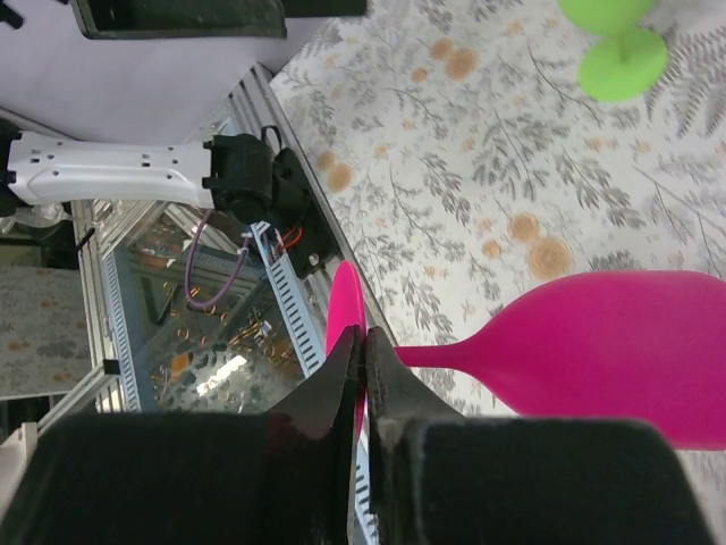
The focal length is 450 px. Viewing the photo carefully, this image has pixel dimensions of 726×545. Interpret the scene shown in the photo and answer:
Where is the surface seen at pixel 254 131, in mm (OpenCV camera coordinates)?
(-180, -234, 709)

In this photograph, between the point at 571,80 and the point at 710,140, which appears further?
the point at 571,80

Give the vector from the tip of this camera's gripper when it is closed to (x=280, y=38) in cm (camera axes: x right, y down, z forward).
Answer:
(-3.4, -11.6, 3.0)

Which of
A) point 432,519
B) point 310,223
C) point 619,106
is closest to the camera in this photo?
point 432,519

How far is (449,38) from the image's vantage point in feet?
1.772

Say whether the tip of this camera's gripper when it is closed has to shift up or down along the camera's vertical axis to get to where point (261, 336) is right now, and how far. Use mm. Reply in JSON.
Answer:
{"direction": "down", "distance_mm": 63}

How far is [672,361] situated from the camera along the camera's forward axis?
160 mm

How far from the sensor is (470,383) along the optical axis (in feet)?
1.450

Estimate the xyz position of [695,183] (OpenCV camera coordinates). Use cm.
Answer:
(27.8, -8.0, 37.1)

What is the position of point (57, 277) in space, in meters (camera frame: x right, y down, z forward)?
(-1.507, -0.001, 2.137)

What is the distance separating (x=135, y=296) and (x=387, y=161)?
55.4 cm

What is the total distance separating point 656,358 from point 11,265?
2593mm

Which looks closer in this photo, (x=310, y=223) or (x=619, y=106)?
(x=619, y=106)

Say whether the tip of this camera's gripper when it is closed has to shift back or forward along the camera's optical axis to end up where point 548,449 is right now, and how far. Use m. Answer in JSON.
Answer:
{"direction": "back", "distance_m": 0.117}

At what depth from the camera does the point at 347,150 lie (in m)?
0.593

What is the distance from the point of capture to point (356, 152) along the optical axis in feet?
1.913

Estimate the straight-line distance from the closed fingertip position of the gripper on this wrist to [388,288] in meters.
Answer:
0.366

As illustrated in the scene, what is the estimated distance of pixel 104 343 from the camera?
0.832m

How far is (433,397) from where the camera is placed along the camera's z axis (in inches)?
3.35

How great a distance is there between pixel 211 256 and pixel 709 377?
0.665m

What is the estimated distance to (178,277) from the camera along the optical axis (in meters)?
0.754

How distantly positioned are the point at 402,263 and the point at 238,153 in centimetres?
22.1

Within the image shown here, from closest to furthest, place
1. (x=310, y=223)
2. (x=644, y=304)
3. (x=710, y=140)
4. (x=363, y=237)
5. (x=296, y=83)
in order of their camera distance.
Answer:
(x=644, y=304)
(x=710, y=140)
(x=363, y=237)
(x=310, y=223)
(x=296, y=83)

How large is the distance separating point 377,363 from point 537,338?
0.090m

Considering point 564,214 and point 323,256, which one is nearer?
point 564,214

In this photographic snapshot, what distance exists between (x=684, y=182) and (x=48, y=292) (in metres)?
2.456

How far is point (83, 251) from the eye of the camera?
3.139 ft
